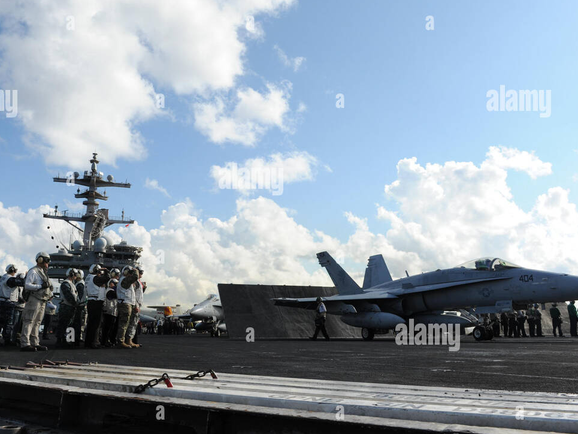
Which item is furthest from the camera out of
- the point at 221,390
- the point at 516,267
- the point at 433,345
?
the point at 516,267

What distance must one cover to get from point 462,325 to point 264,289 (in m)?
9.68

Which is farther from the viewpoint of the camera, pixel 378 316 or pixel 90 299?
pixel 378 316

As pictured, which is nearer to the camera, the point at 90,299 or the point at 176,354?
the point at 176,354

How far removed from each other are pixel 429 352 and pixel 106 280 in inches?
279

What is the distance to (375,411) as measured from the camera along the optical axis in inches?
91.9

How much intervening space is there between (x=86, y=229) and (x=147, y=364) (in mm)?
47665

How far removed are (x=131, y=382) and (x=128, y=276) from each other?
25.4ft

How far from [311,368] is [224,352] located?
3998mm

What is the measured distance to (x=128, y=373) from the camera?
4.16 metres

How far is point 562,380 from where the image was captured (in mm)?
5192

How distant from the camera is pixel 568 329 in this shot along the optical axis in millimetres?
31391

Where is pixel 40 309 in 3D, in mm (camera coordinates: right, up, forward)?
(-4830, -1801, 9369)

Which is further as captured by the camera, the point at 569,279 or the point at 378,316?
the point at 378,316

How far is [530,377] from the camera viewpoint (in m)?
5.47

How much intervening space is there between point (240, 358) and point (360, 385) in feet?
17.0

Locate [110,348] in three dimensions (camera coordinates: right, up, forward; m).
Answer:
(-3.97, -2.92, 10.85)

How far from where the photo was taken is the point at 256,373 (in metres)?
5.46

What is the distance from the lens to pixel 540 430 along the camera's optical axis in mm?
2044

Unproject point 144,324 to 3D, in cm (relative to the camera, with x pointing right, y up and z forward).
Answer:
(-1400, -1031, 4726)

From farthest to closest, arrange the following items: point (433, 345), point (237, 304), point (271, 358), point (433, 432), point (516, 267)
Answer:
point (237, 304)
point (516, 267)
point (433, 345)
point (271, 358)
point (433, 432)

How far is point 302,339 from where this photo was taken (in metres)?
21.1

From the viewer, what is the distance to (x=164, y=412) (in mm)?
2609
